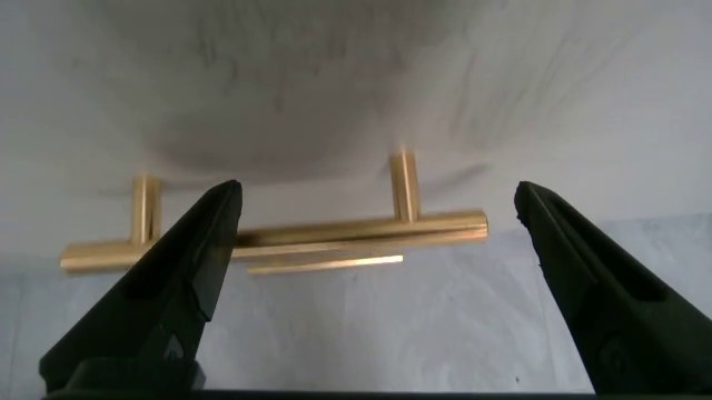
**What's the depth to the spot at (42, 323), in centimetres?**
Around 50.9 centimetres.

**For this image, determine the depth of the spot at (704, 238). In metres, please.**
Maybe 0.515 metres.

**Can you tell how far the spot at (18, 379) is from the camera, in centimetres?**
That's 49.7 centimetres.

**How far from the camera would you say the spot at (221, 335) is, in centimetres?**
Estimated at 48.8 centimetres.

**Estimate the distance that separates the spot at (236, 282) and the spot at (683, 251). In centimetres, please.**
Around 63.2 centimetres.

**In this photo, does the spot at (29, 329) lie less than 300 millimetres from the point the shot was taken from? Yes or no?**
no

